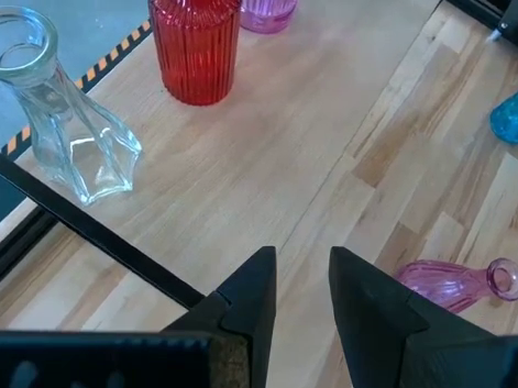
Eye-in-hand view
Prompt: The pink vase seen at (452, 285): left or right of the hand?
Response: Right.

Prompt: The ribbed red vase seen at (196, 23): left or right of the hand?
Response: Left.

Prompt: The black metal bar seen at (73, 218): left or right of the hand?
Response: Left.

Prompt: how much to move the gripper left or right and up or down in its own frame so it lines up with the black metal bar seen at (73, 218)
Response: Left: 13.7 cm, down: 3.0 cm.

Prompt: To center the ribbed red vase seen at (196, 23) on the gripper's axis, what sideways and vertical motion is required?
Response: Left: 6.1 cm, up: 8.4 cm.

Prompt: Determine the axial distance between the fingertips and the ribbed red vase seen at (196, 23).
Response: 15.3 cm.

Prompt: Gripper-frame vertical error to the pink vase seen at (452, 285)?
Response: Down: 13.7 cm.

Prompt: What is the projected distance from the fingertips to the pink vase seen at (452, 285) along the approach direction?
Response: 19.6 cm.

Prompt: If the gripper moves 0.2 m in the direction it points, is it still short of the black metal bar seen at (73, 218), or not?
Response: No.

